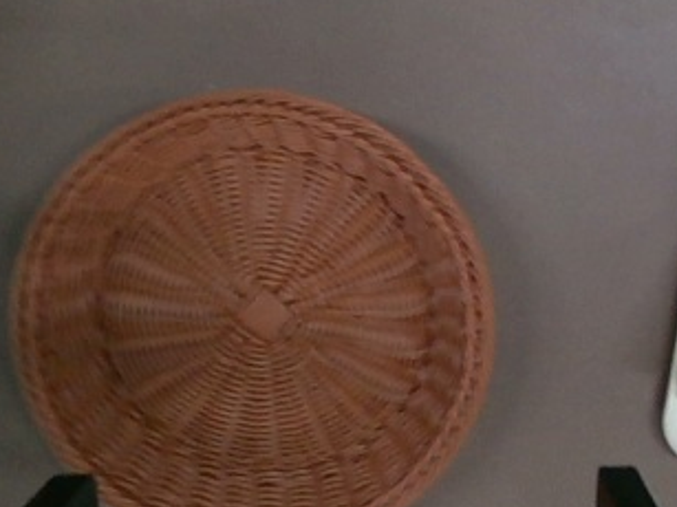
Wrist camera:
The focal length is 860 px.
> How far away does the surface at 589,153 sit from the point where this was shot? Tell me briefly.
The camera sees the surface at 589,153 at a depth of 55 centimeters.
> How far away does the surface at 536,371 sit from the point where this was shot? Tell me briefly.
The camera sees the surface at 536,371 at a depth of 59 centimeters.
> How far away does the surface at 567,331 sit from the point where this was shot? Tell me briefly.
The camera sees the surface at 567,331 at a depth of 58 centimeters.
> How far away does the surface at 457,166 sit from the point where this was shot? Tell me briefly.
The camera sees the surface at 457,166 at a depth of 56 centimeters.
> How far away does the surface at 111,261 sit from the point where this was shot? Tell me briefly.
The camera sees the surface at 111,261 at a depth of 58 centimeters.
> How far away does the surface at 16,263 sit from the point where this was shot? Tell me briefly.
The camera sees the surface at 16,263 at a depth of 60 centimeters.
